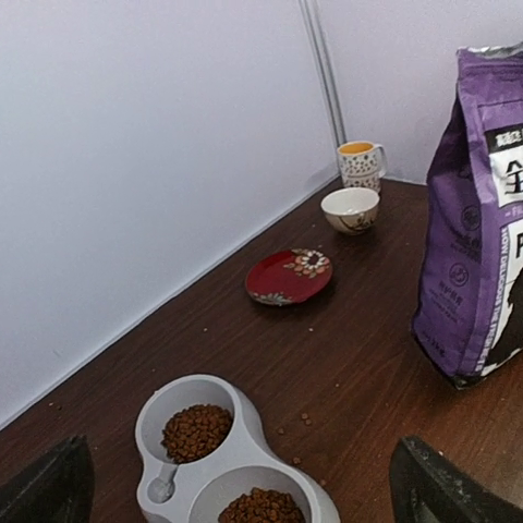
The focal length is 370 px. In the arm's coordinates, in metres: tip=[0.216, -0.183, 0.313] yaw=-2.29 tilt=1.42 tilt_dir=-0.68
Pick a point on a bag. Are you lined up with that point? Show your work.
Bag: at (498, 277)
Where the gripper would land if lowered vertically: below the picture
Offset right in the picture ~ 0.204 m
Offset up in the picture ~ 0.177 m
Picture right, in the arm's axes = (cos(yaw), sin(yaw)) = (cos(-2.29), sin(-2.29)) = (-0.659, -0.752)
Picture up, in the arm's axes = (-sin(yaw), cos(yaw)) = (0.752, -0.659)
Move = offset right * picture right + offset up * picture up = 0.204 * (-0.659, -0.752) + 0.177 * (0.752, -0.659) = (-0.001, -0.270) m
Goal = tip + move = (0.216, -0.183) + (-0.001, -0.270) = (0.215, -0.453) m
Distance to move = sqrt((-0.001)**2 + (-0.270)**2) = 0.270 m
Lined up (within 0.02 m)? 0.270 >= 0.02, so no
